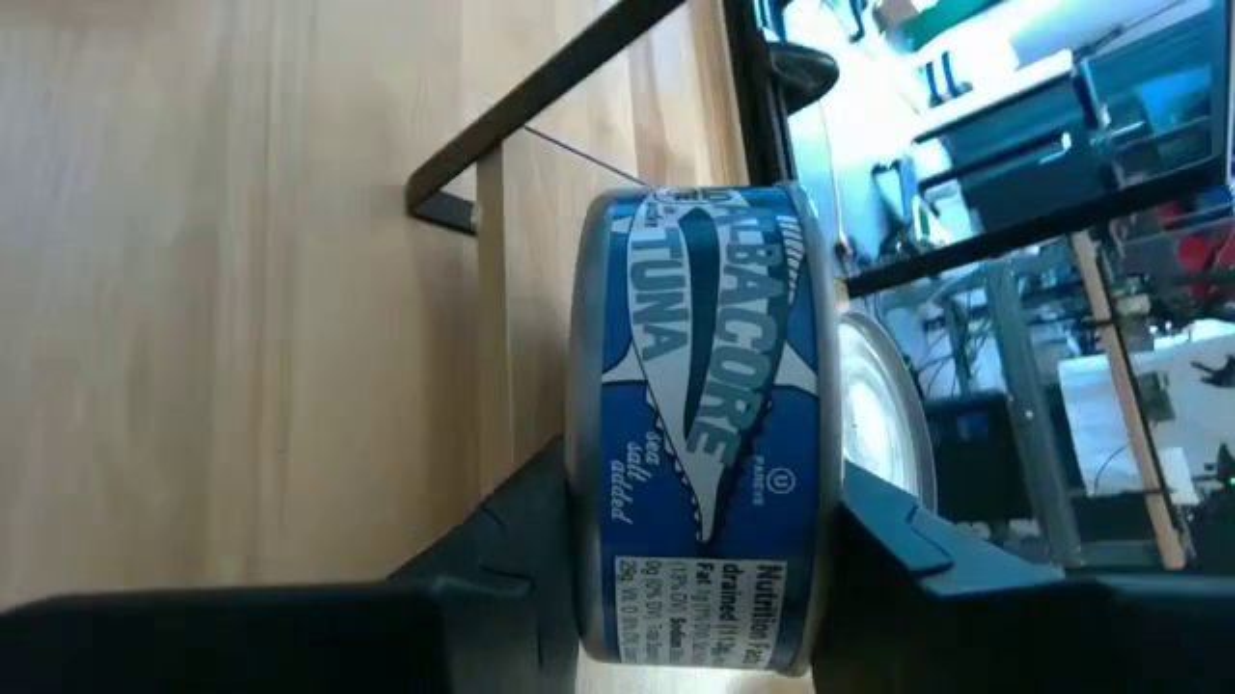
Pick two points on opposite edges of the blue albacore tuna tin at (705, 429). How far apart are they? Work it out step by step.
Physical size ≈ 3.3 cm
Opposite edges: (568, 429), (836, 429)
Size in the image = 836 − 568 = 268 px
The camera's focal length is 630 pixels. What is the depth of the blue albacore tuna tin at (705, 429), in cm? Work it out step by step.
Depth = focal length × physical size ÷ size in the image = 630 × 3.3 ÷ 268 = 7.8 cm
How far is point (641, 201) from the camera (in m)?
0.092
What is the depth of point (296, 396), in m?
0.145
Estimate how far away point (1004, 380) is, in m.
2.575
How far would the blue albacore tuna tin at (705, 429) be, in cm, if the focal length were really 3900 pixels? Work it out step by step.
Depth = focal length × physical size ÷ size in the image = 3900 × 3.3 ÷ 268 = 48.0 cm
